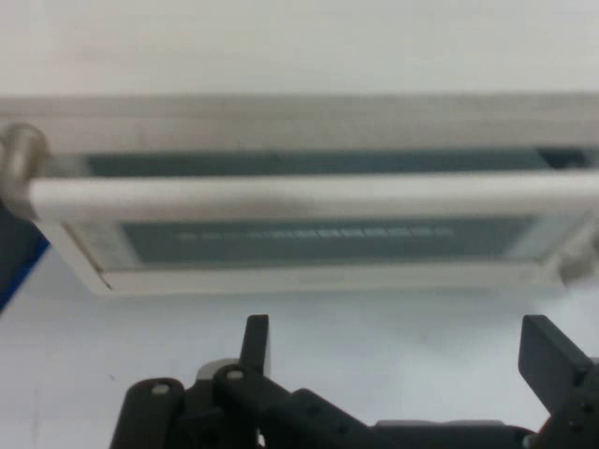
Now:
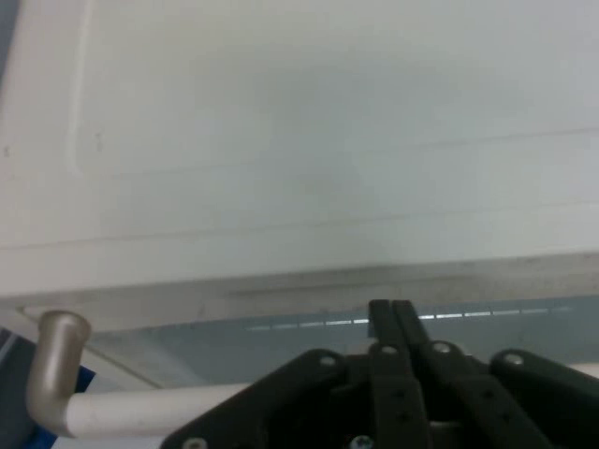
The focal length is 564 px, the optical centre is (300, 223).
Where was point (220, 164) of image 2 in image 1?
[165, 16]
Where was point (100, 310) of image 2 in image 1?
[59, 124]
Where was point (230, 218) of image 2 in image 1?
[172, 54]
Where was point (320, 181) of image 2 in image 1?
[245, 33]
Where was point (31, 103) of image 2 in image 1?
out of view
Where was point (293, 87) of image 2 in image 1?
out of view
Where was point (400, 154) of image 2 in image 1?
[308, 20]
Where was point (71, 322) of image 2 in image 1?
[33, 133]
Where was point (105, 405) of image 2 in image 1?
[63, 185]
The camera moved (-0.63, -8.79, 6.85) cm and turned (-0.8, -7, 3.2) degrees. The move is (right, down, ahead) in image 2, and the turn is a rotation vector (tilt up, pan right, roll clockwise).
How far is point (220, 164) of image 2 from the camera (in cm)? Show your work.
In image 1: (165, 16)
Lens distortion: small
Corrected for the turn = (165, 16) rotated by (0.8, 7, -3.2) degrees = (224, 18)
Parallax in y = 18 - 164 = -146 px
Pixels from centre = 18 - 223 = -205 px
Depth = (focal length * move down - pixels from centre * move ahead) / parallax = (564 * (-8.79) - (-205) * 6.85) / (-146) = (-4957.56 - (-1404.25)) / (-146) = -3553.31 / (-146) = 24.3 cm
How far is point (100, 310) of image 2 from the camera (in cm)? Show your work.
In image 1: (59, 124)
Lens distortion: small
Corrected for the turn = (59, 124) rotated by (0.8, 7, -3.2) degrees = (131, 132)
Parallax in y = 132 - 310 = -178 px
Pixels from centre = 132 - 223 = -91 px
Depth = (focal length * move down - pixels from centre * move ahead) / parallax = (564 * (-8.79) - (-91) * 6.85) / (-178) = (-4957.56 - (-623.35)) / (-178) = -4334.21 / (-178) = 24.3 cm
